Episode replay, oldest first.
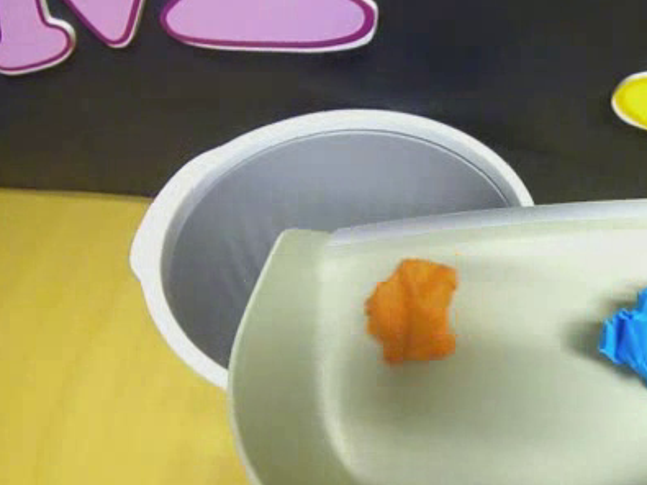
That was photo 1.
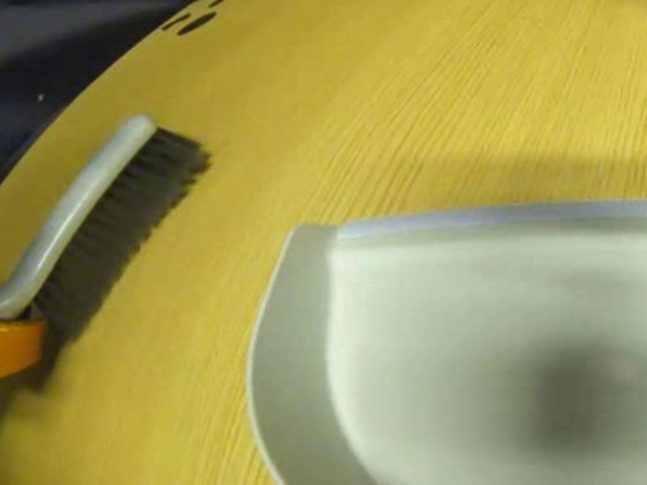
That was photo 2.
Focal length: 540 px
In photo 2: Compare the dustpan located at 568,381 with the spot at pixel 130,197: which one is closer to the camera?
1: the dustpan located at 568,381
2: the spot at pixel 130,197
1
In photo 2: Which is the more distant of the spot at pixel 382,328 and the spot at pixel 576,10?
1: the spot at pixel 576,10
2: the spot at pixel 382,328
1
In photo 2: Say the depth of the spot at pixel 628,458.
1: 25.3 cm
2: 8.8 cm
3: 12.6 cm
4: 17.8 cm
3
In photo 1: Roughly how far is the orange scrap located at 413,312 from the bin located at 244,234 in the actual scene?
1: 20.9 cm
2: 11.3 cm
1
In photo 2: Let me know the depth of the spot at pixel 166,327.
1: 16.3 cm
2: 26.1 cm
2
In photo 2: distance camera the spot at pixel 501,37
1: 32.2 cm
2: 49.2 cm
1
